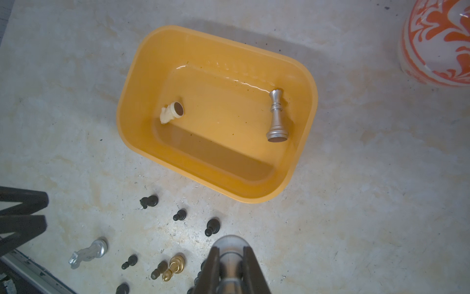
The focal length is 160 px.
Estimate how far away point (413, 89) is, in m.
0.221
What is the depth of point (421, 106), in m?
0.219
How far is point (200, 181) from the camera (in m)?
0.201
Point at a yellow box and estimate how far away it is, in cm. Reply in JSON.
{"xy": [128, 102], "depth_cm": 23.2}
